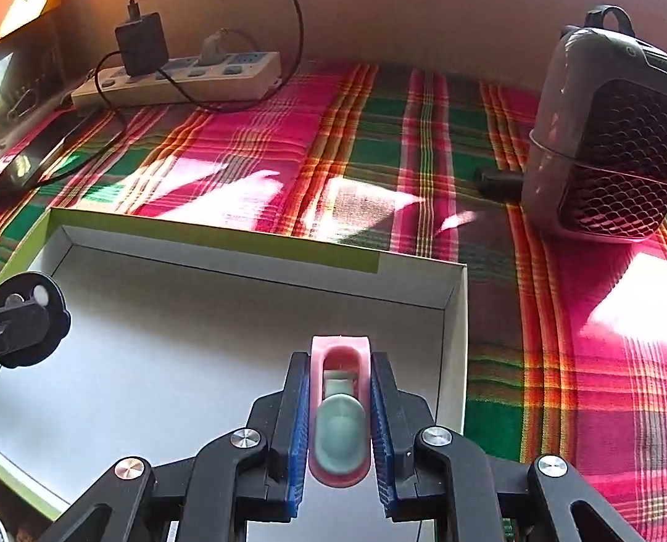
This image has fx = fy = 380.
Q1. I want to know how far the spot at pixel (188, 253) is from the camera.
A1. roughly 190 mm

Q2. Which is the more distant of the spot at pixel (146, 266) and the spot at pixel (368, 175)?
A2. the spot at pixel (368, 175)

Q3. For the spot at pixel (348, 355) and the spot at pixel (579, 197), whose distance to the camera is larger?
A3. the spot at pixel (579, 197)

